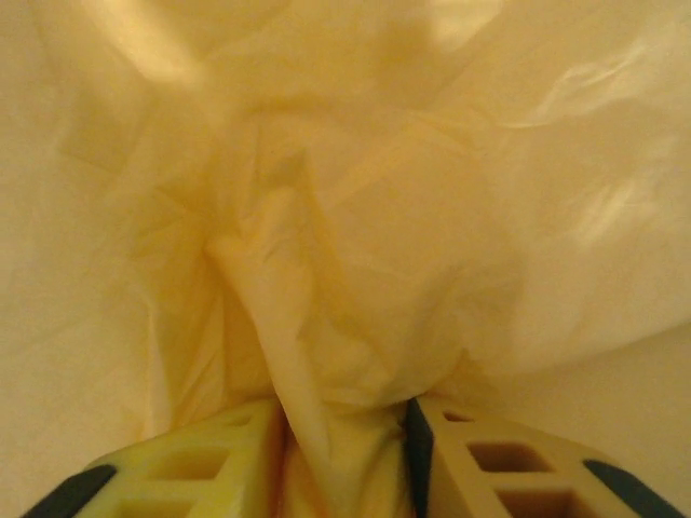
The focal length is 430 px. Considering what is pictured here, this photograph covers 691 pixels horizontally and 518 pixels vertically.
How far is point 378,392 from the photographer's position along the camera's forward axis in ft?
0.259

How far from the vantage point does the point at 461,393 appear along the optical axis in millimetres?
86

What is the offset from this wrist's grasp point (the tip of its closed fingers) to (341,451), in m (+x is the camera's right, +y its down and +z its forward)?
(-0.001, -0.001, -0.018)

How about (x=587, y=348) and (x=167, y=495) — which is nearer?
(x=167, y=495)

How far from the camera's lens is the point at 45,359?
0.276ft

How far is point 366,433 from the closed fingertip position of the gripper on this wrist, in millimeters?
17

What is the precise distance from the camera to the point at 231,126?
8.1 cm

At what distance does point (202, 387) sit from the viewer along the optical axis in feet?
0.279

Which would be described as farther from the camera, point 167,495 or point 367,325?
point 367,325

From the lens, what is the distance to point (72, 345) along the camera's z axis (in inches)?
3.34

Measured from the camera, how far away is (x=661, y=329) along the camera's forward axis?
0.081 meters

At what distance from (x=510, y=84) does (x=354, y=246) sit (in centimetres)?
4.2

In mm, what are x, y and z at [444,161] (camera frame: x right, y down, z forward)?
(19, -18, 79)

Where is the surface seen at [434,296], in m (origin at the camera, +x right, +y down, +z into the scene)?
(0.018, 0.007, 0.079)

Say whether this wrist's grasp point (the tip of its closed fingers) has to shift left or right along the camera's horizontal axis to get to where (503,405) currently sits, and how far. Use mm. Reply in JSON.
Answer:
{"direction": "right", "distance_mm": 32}

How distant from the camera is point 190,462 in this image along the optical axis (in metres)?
0.070

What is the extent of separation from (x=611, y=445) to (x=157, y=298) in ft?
0.311

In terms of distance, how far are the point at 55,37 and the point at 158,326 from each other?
0.053m

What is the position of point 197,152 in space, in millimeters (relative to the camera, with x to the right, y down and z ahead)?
(-28, -21, 81)

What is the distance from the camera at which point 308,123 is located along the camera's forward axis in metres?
0.080

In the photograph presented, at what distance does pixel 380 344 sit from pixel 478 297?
0.021 m

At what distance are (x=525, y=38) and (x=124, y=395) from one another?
0.106 metres

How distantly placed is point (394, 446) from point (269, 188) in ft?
0.178

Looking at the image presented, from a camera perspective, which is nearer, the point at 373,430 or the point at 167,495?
the point at 167,495
